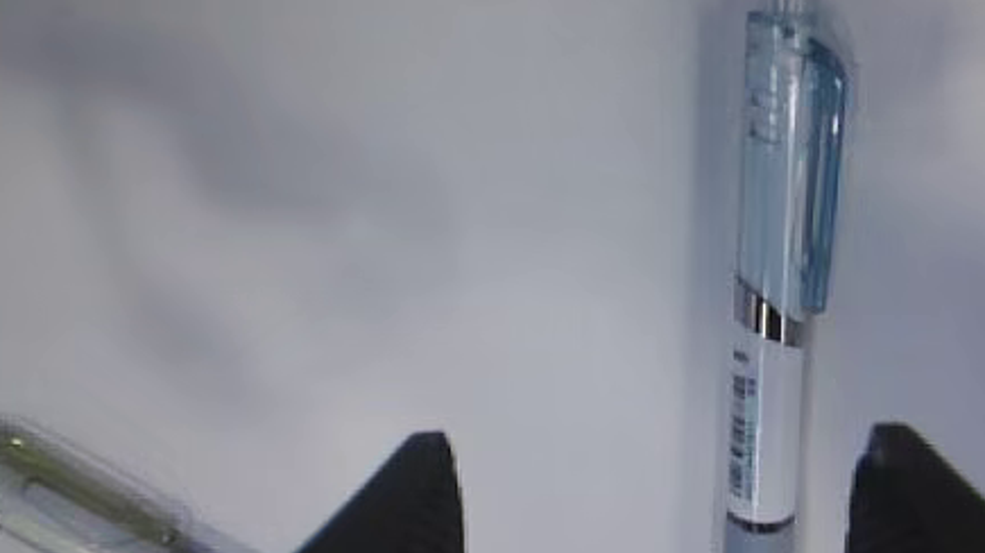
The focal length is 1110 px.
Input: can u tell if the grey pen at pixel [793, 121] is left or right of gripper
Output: right
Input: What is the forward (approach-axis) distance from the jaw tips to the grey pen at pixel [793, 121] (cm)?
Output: 6.4
